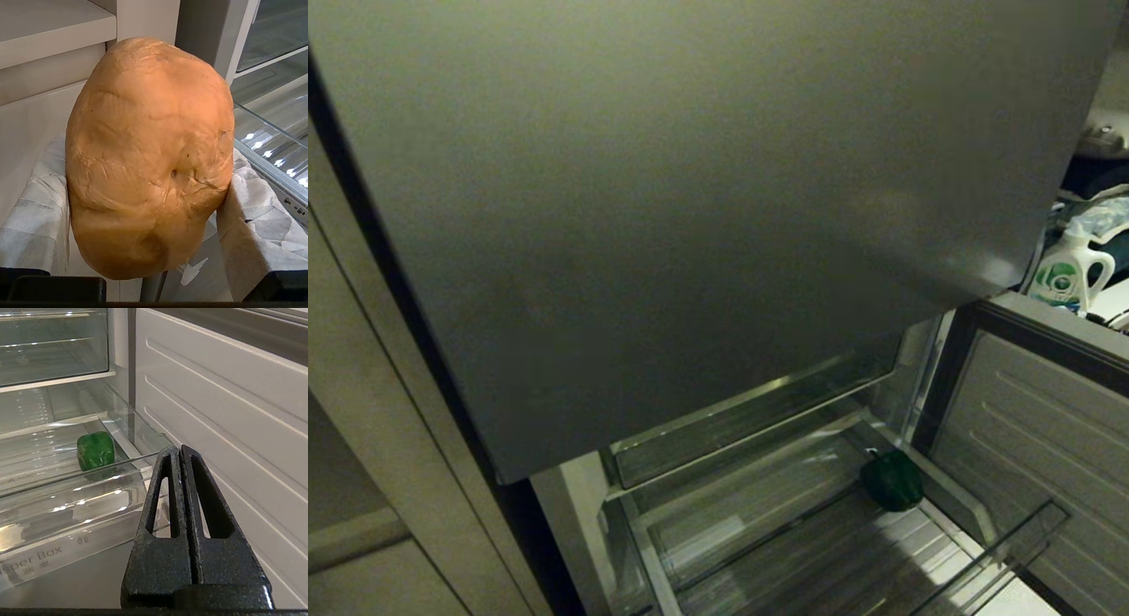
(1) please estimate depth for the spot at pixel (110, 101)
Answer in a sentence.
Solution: Judging by eye, the spot at pixel (110, 101) is 9.7 centimetres from the camera.
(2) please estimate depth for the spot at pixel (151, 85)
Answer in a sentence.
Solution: Judging by eye, the spot at pixel (151, 85) is 9.6 centimetres from the camera.
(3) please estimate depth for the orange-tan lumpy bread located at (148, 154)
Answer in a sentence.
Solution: Judging by eye, the orange-tan lumpy bread located at (148, 154) is 9.8 centimetres from the camera.
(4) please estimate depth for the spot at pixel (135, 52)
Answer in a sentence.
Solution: Judging by eye, the spot at pixel (135, 52) is 10.1 centimetres from the camera.
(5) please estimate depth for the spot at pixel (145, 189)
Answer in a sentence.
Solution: Judging by eye, the spot at pixel (145, 189) is 10.1 centimetres from the camera.
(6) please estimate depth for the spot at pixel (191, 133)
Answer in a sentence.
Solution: Judging by eye, the spot at pixel (191, 133) is 10.2 centimetres from the camera.
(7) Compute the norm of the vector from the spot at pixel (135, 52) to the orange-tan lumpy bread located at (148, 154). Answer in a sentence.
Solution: A string stretched from the spot at pixel (135, 52) to the orange-tan lumpy bread located at (148, 154) would measure 3.7 centimetres.
